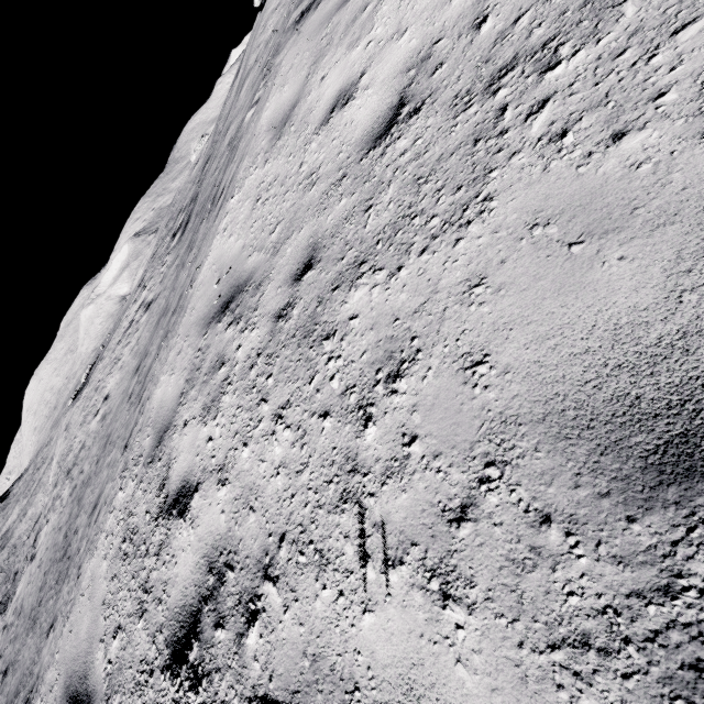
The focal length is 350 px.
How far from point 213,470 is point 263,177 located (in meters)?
3.47

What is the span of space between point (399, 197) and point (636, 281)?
5.02 feet

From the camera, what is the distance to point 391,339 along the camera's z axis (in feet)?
6.09

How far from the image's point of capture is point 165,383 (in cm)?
451

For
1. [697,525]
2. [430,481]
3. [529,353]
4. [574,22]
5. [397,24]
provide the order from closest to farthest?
[697,525] → [529,353] → [430,481] → [574,22] → [397,24]

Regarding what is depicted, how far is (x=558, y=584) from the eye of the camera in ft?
3.44

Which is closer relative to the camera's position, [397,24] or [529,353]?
[529,353]

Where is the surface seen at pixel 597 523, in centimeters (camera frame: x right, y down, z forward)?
(72, 50, 103)

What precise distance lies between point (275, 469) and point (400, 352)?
3.76ft

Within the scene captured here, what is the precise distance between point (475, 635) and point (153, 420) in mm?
4339

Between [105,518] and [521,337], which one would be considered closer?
[521,337]

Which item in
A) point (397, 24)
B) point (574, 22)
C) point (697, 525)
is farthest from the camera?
point (397, 24)

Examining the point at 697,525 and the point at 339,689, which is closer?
the point at 697,525

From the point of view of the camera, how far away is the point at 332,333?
2.24m

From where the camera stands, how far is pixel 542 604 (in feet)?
3.48

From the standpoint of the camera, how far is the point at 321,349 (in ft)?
7.47

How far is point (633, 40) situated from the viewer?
156 centimetres

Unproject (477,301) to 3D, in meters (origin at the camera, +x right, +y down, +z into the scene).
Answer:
(0.55, -0.22, 1.55)

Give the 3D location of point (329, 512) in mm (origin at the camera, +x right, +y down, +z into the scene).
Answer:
(-115, 818, 1799)

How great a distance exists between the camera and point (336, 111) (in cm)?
358

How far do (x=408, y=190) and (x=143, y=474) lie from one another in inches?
161

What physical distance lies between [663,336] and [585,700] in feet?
3.36

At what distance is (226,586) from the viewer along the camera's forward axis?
2.24m
